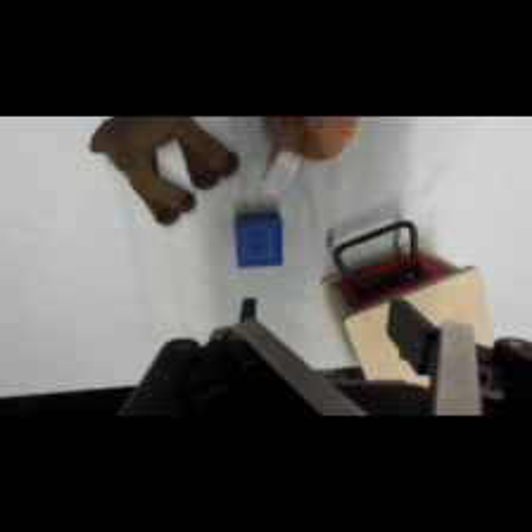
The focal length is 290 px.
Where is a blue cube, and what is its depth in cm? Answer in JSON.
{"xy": [260, 238], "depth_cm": 34.3}
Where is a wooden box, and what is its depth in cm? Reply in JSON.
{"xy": [459, 300], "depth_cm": 32.3}
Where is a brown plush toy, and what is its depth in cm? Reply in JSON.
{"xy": [143, 155], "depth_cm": 30.6}
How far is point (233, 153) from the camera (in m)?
0.340
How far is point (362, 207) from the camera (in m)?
0.385
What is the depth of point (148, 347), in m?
0.447
